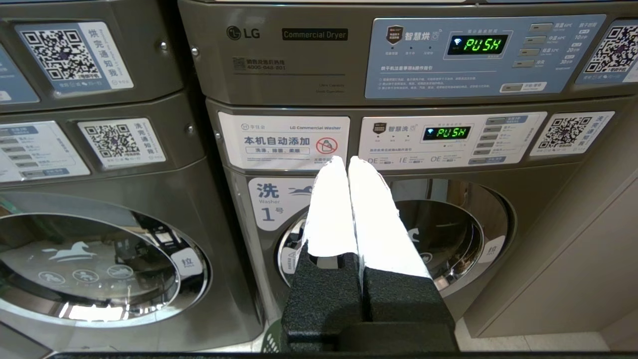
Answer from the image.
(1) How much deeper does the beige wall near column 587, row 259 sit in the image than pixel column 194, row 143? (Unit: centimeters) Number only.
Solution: 28.5
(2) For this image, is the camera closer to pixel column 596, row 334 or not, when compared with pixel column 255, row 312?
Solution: No
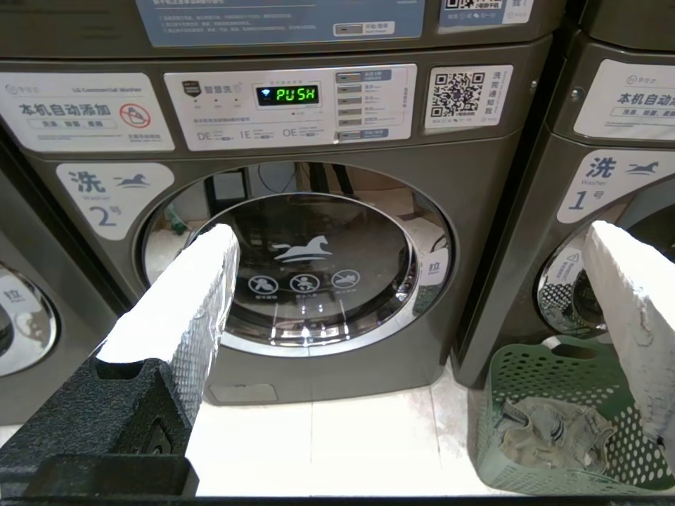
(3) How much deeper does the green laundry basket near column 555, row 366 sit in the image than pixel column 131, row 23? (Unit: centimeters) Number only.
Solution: 58.3
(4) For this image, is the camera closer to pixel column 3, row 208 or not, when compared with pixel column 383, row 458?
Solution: Yes
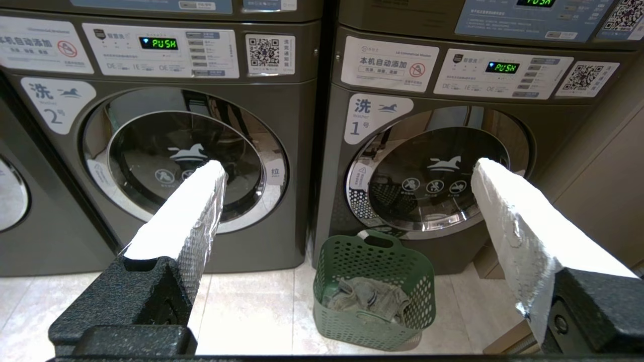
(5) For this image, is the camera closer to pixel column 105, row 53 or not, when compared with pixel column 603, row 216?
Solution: Yes
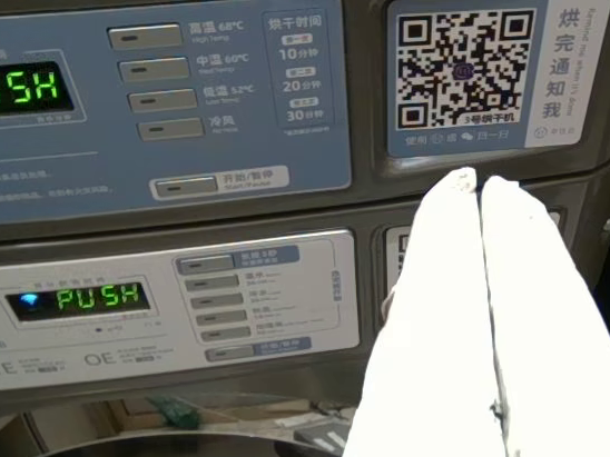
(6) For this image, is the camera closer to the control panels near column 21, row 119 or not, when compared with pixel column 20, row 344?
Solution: Yes
